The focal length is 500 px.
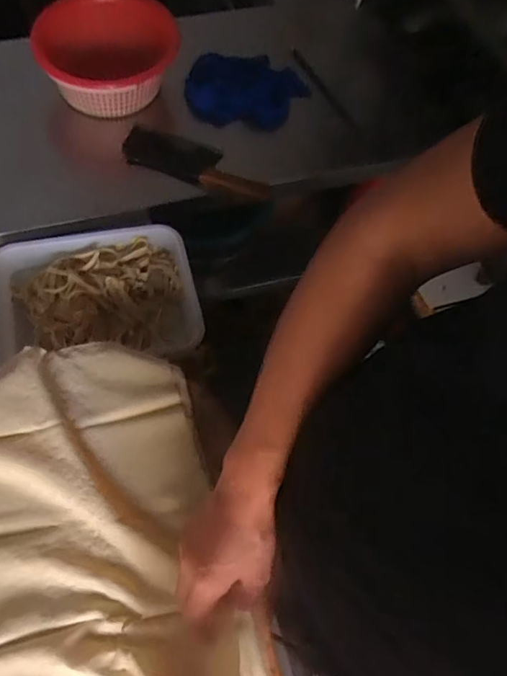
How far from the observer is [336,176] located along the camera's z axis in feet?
2.872

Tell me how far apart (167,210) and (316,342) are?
1.642ft

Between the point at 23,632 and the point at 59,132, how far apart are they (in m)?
0.761

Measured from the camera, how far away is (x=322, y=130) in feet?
3.373

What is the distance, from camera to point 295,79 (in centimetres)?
94.0

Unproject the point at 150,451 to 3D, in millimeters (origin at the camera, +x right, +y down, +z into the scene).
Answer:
(-119, 128, 544)

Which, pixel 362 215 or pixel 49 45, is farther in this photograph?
pixel 49 45

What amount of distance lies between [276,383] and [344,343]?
63mm

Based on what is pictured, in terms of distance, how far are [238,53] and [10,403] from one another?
75.7 cm

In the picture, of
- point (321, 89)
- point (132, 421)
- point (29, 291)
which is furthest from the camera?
point (321, 89)

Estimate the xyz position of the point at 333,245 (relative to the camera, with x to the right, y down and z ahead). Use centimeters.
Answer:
(5.7, -7.0, 39.6)

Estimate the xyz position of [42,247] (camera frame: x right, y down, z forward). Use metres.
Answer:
(-0.317, -0.135, 0.701)

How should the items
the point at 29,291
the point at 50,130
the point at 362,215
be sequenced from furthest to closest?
the point at 50,130 > the point at 29,291 > the point at 362,215

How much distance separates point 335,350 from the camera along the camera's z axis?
40.7 centimetres

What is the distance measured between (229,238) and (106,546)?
619 mm

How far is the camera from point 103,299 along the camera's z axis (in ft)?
2.219

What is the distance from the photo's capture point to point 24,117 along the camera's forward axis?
2.619ft

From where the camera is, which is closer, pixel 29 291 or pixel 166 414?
pixel 166 414

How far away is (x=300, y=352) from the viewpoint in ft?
1.348

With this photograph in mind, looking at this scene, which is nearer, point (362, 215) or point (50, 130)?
point (362, 215)

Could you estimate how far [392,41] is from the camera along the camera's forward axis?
108.1 centimetres

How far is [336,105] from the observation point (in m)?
0.997

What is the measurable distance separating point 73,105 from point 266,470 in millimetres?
708
